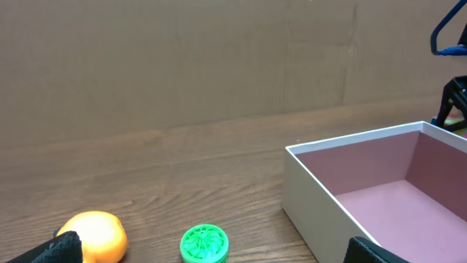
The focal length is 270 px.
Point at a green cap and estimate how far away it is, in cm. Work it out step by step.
Pixel: (203, 240)
Opposite edges: (180, 250), (228, 250)
Size in pixels = 228 - 180 = 48 px
Physical size ≈ 4.8 cm
Depth = focal length · physical size / size in pixels = 270 · 4.8 / 48 = 27.0 cm
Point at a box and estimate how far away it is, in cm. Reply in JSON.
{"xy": [384, 183], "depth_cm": 37.2}
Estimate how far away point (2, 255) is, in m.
0.321
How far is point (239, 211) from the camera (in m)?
0.353
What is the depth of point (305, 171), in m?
0.273
